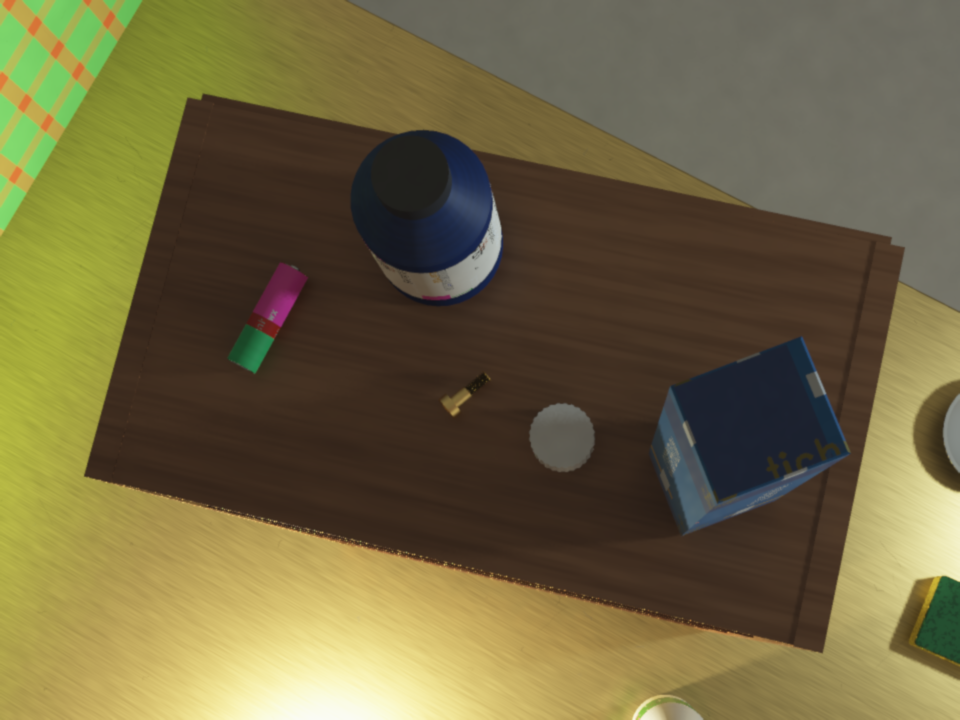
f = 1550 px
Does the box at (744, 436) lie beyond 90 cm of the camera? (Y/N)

N

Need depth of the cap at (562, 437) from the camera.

66.8 cm

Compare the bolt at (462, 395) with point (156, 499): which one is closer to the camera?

the bolt at (462, 395)

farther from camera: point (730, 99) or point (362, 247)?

point (730, 99)

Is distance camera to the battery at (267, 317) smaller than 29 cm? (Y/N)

N

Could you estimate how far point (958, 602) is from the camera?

131.7 cm

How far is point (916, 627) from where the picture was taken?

133.7 cm

